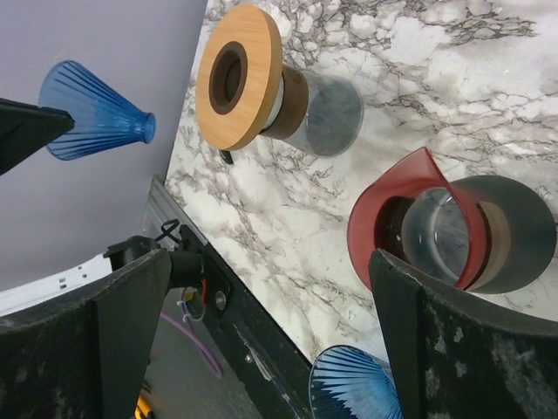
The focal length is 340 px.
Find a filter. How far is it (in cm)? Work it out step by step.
Position in the image: (109, 122)
Endpoints: (87, 69), (104, 150)
Span in pixels = √((104 − 87)² + (150 − 69)²) = 83 px
Physical span ≈ 7.5 cm
Distance from the camera = focal length × physical span / span in pixels = 340 × 7.5 / 83 = 30.7 cm
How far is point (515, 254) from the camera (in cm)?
19.9
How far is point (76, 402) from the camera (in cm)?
8.2
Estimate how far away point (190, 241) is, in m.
0.630
